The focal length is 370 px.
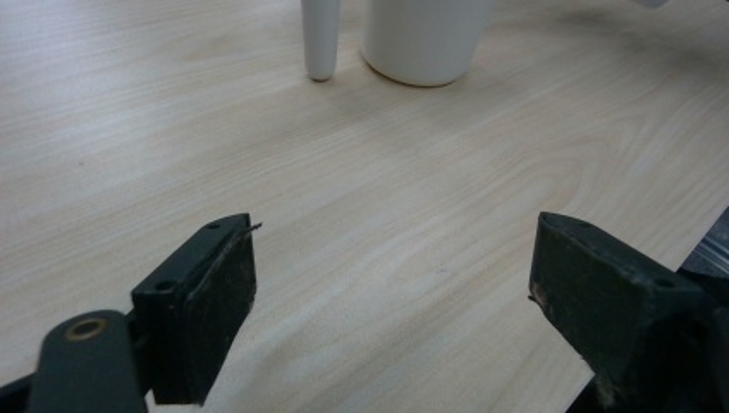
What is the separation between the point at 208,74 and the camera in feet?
0.671

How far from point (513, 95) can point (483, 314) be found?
15.6 cm

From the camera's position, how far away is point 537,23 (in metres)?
0.316

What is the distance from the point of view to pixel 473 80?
0.237 m

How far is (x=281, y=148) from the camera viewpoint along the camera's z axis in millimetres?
172

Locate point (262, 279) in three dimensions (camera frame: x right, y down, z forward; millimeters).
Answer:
(-35, 25, 128)

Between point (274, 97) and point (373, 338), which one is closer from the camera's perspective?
point (373, 338)

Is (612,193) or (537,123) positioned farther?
(537,123)

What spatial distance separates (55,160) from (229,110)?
0.074 metres

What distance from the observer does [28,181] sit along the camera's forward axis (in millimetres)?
141

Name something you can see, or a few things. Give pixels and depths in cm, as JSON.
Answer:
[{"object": "toothbrush handle", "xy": [320, 40], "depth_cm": 19.2}, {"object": "cup", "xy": [425, 40], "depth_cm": 19.7}]

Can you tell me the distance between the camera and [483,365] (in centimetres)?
11.9

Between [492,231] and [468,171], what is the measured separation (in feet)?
0.118

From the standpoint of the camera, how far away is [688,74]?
0.938 ft

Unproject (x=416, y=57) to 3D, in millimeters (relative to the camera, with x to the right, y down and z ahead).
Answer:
(30, -82, 205)

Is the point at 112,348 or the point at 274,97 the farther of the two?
the point at 274,97

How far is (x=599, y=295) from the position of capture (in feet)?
0.236

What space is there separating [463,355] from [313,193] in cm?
8.4
